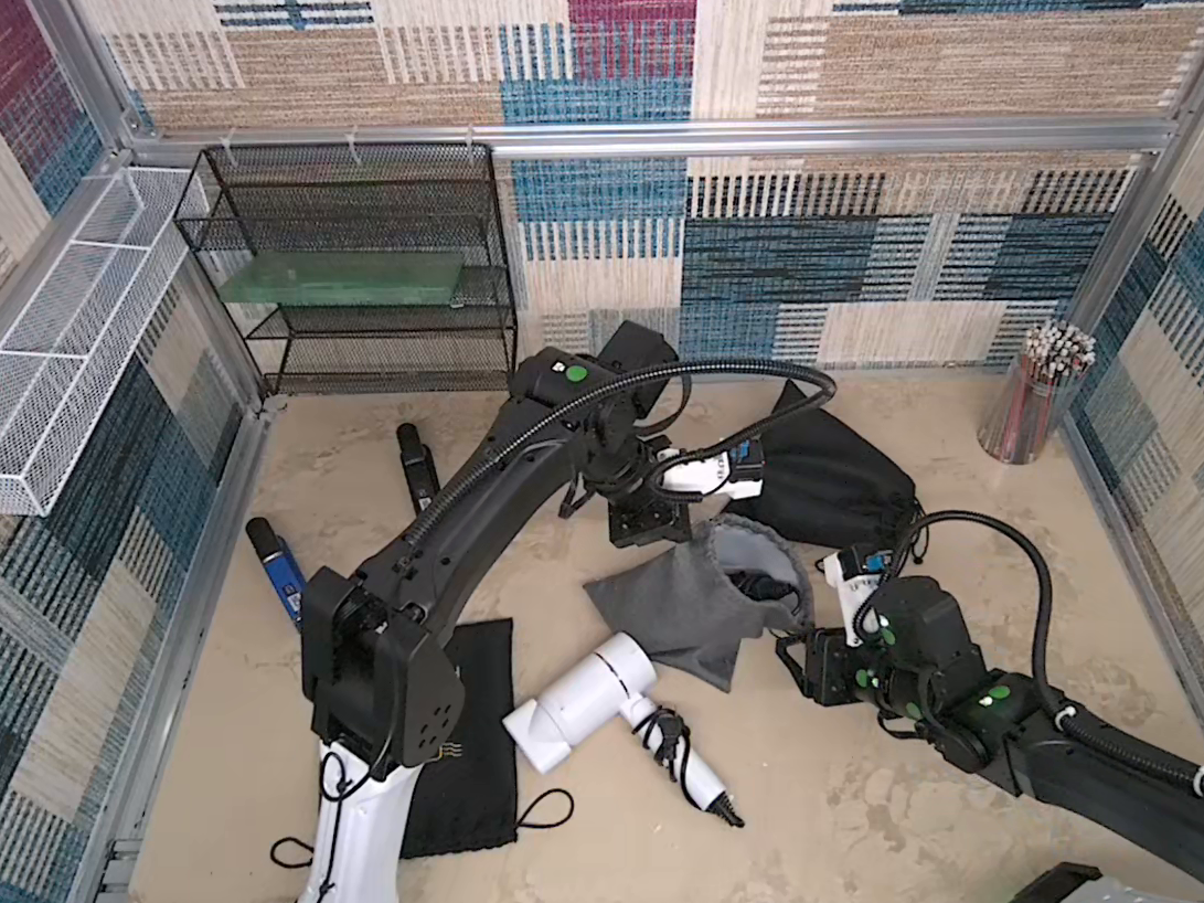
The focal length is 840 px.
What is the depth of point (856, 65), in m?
0.916
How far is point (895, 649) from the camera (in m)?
0.693
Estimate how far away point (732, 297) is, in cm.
117.3
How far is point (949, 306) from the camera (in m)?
1.193
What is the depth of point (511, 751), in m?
0.875
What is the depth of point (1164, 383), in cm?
103.2
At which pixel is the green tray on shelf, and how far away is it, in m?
(287, 279), 1.006 m
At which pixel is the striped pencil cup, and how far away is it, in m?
(1016, 428), 1.088 m
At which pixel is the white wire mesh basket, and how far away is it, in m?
(13, 436), 0.720 m
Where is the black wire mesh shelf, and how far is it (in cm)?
(339, 267), 108.9 cm
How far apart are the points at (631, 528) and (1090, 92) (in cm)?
73.3
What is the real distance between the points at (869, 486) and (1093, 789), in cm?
49.3
